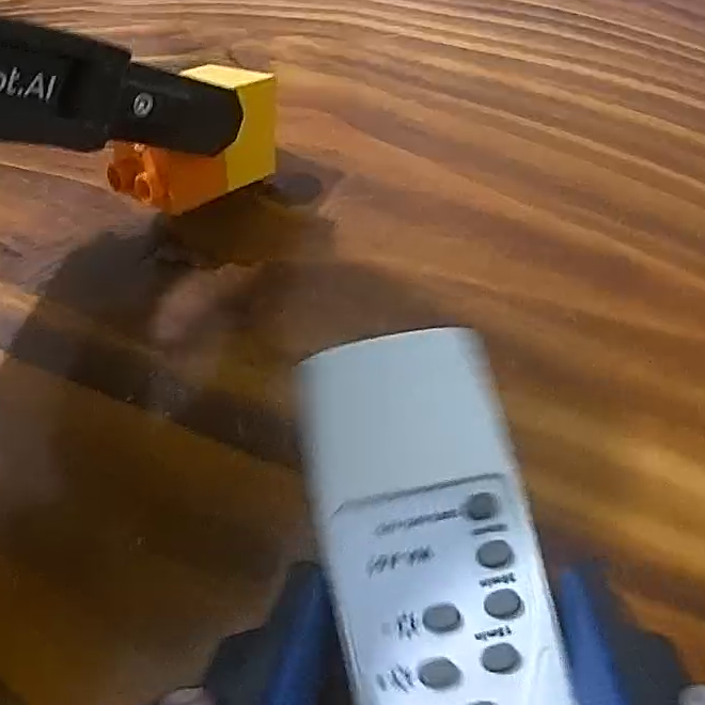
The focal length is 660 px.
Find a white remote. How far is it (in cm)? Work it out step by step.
Location: (447, 620)
Edge pixels: (337, 613), (542, 565)
Span in pixels = √((542 - 337)² + (613 - 565)²) = 211 px
Physical span ≈ 3.7 cm
Depth = focal length · physical span / span in pixels = 660 · 3.7 / 211 = 11.6 cm
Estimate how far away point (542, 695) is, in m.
0.102
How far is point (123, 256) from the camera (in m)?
0.175
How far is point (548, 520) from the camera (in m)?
0.136
